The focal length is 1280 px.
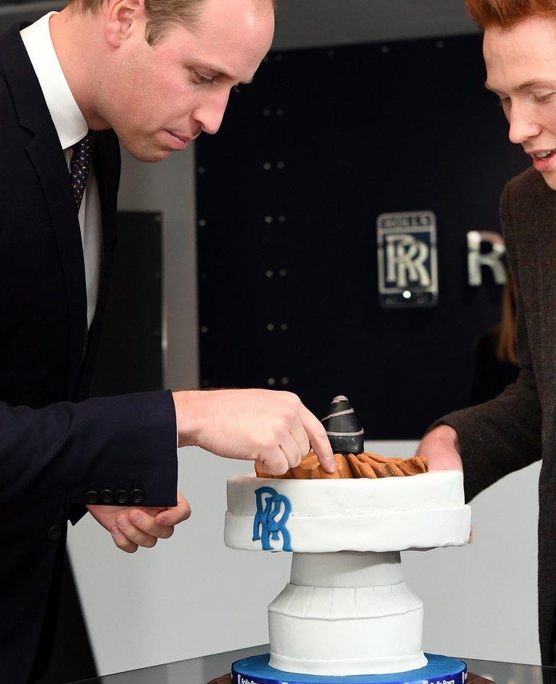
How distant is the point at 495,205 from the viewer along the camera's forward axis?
257 inches

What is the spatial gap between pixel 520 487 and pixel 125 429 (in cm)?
176

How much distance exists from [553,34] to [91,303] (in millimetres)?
753

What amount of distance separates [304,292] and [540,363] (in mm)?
4983

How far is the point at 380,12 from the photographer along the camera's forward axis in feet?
20.8

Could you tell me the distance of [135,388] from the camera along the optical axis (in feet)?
23.6

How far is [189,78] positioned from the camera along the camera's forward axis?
64.6 inches

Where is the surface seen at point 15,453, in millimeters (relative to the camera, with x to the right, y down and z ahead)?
(-277, 118, 1352)

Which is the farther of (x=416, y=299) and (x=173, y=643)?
(x=416, y=299)

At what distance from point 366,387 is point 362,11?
194 centimetres

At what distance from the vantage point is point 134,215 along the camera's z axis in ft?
23.3

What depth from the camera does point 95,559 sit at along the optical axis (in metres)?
3.27

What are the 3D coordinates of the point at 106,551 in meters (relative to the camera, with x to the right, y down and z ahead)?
(-0.44, 0.53, 3.27)

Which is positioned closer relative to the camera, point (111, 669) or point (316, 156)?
point (111, 669)

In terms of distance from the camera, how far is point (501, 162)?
21.4 feet

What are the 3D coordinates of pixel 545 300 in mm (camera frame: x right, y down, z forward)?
(417, -65, 1995)

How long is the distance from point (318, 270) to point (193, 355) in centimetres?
92

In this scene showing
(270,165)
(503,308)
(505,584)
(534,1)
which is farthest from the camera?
(270,165)

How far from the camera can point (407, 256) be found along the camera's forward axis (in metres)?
6.68

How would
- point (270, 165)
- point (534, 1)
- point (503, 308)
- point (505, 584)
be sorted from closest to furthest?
1. point (534, 1)
2. point (505, 584)
3. point (503, 308)
4. point (270, 165)

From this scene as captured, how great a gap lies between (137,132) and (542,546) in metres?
0.91

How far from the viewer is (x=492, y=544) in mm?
2986

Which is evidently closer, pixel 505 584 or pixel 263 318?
pixel 505 584
